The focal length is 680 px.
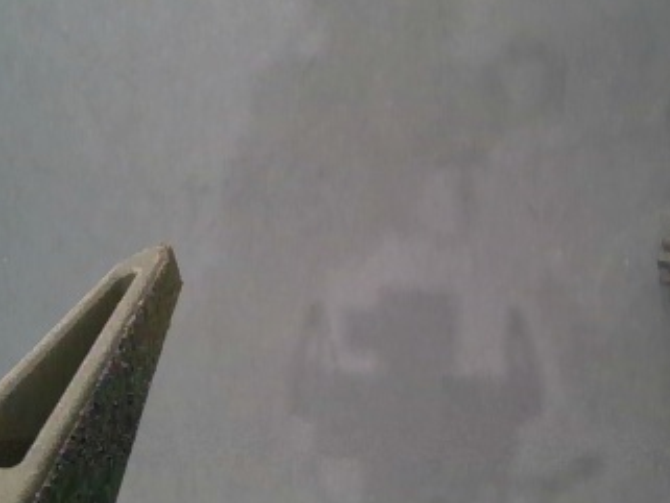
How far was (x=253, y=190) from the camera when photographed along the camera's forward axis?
382 millimetres

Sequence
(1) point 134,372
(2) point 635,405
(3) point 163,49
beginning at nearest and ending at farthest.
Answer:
(1) point 134,372 → (2) point 635,405 → (3) point 163,49

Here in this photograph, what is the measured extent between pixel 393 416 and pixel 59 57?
27.3cm

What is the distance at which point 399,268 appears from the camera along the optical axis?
0.373m

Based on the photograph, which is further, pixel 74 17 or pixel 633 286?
pixel 74 17

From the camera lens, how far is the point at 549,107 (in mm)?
368

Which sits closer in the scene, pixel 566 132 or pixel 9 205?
pixel 566 132

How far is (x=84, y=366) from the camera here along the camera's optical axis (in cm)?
9.3

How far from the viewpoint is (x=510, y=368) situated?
1.196 ft

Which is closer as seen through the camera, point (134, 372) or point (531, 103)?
point (134, 372)

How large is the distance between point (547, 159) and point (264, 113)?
0.158 metres

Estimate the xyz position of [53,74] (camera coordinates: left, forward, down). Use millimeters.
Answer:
(156, 395, -98)

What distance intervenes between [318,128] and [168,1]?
10.9 cm

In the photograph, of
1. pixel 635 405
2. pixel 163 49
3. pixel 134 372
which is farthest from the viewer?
pixel 163 49

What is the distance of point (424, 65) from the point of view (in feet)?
1.233

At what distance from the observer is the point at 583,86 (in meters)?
0.367

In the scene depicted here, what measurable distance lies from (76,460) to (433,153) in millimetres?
313

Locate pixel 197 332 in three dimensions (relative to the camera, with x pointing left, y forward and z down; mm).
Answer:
(76, 382, 46)

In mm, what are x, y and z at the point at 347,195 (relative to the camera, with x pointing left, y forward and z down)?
(-8, 377, -31)

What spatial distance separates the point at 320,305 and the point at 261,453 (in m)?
0.089

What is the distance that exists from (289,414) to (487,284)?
131mm

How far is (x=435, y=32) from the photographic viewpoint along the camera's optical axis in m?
0.376

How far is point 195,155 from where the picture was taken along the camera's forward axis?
1.265 feet
